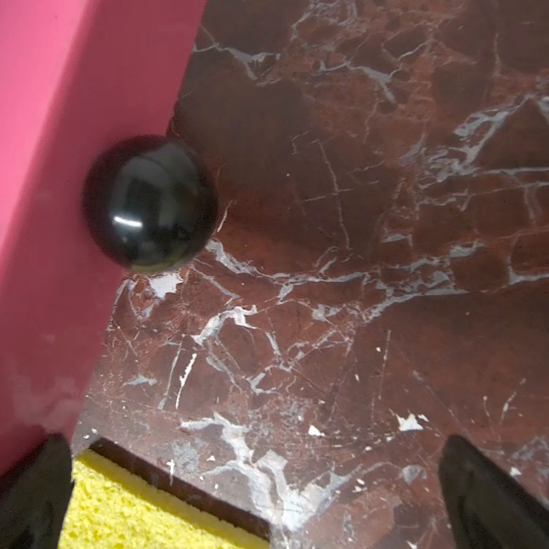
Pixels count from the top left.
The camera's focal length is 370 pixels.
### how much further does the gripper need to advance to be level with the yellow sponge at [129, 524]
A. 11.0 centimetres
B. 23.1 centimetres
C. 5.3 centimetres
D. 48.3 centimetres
C

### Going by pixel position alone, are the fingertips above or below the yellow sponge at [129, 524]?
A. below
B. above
B

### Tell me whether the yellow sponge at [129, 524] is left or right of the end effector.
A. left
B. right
A

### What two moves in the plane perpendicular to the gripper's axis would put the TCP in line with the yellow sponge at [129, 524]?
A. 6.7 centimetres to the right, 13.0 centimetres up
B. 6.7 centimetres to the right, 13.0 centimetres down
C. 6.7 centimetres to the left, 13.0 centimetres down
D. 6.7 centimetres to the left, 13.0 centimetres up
C

